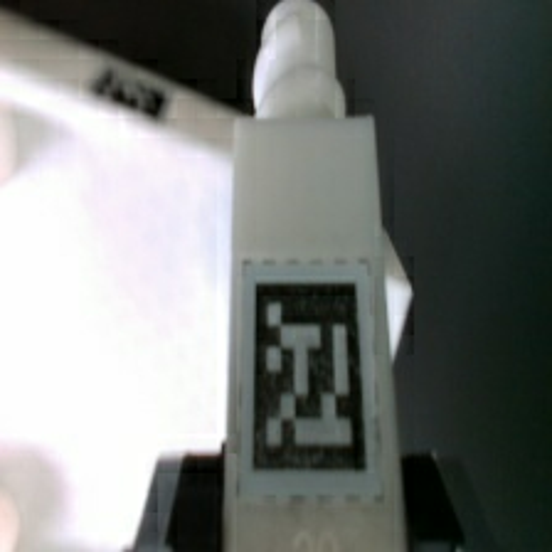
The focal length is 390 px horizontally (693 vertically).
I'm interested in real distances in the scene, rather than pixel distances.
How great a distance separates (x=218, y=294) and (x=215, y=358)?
0.061 ft

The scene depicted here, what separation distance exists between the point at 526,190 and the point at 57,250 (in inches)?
7.61

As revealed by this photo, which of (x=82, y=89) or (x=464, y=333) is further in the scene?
(x=464, y=333)

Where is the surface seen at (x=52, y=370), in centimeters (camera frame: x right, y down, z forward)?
(-9.7, 2.4, 16.7)

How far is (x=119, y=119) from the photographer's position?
4.41 inches

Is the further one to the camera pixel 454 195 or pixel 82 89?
pixel 454 195

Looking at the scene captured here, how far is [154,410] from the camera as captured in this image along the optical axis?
0.580ft

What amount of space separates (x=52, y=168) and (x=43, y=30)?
0.03 m

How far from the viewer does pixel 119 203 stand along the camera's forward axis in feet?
0.49

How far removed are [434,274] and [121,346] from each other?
0.14 metres

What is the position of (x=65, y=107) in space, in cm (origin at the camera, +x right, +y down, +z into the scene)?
(-6.1, -2.7, 11.2)

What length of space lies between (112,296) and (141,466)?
0.171ft

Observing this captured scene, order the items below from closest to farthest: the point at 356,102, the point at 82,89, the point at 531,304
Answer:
the point at 82,89 < the point at 356,102 < the point at 531,304

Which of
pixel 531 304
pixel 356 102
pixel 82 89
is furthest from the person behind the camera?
pixel 531 304

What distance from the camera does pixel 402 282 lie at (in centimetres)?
14.4

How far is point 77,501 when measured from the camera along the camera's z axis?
0.611 ft

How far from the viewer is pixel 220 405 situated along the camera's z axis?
17.8 centimetres

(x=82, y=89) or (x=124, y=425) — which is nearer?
(x=82, y=89)

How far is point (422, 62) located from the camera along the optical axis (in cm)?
14.9

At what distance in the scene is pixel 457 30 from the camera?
147mm

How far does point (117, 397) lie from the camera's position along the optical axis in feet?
0.57

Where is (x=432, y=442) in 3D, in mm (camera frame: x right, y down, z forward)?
(78, 49, 200)

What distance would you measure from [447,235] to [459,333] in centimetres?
3.2
